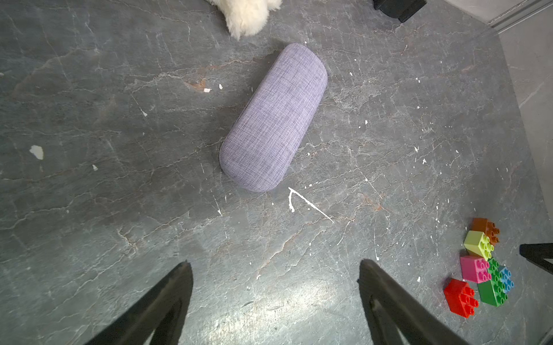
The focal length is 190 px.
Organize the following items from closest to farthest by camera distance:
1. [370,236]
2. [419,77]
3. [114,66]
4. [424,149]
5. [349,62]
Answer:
[114,66] → [370,236] → [349,62] → [424,149] → [419,77]

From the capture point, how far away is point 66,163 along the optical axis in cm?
14.0

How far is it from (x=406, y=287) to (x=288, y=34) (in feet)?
1.13

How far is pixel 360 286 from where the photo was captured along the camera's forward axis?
9.7cm

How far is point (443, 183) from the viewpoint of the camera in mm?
331

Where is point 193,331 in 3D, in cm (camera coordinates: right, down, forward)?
(-6.6, 12.6, 15.6)

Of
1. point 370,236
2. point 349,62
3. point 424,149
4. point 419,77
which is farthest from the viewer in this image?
point 419,77

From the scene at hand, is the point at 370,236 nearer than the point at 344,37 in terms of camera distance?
Yes

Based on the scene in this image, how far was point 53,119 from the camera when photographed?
0.463ft

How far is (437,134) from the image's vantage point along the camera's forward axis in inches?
13.61

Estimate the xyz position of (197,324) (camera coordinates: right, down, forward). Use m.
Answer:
(-0.064, 0.122, 0.158)

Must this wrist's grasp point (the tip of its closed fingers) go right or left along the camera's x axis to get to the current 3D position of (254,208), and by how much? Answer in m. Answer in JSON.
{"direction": "left", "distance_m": 0.021}

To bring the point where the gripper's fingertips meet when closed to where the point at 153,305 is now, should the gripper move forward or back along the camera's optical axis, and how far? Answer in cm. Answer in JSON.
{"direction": "back", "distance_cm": 2.8}

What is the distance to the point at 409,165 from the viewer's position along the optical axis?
300 mm

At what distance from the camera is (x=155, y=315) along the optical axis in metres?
0.07

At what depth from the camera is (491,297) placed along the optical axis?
1.028ft

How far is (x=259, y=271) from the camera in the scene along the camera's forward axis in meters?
0.18

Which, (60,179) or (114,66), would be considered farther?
(114,66)

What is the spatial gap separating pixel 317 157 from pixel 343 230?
0.09 m

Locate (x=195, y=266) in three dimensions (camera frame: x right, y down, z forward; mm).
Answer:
(-68, 81, 163)

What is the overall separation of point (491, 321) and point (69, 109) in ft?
2.04

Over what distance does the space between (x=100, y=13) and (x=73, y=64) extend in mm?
49

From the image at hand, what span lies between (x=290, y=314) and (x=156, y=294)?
160mm

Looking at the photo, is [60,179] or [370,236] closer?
[60,179]

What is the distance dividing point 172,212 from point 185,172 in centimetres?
3.3

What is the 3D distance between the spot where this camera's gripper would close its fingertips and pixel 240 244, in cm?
9.3

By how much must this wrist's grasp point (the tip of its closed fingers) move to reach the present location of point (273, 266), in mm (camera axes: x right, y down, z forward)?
(-3, 43, 94)
